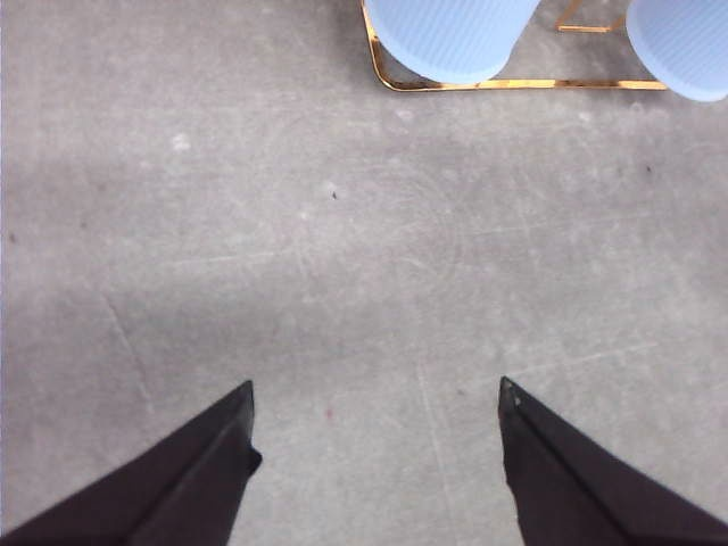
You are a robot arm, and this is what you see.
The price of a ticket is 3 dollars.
Q: Compare the depth of the cup at [449, 34] and the point at [406, 165]. Which is farther?
A: point at [406, 165]
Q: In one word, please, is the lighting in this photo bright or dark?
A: Bright
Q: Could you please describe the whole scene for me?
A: The view looks down on a worn grey surface with scuffs, faint lines and small dark specks. At the top edge, two light blue ribbed objects are partly in view beside a shiny gold-coloured metal frame. Two dark gripper fingers reach in from the bottom corners.
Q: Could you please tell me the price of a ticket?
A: The price of a ticket is 3 dollars.
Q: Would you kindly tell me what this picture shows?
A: It shows a mostly bare grey surface with two pale blue ribbed objects and a gold-coloured wire frame at the top, and two dark gripper fingers at the bottom.
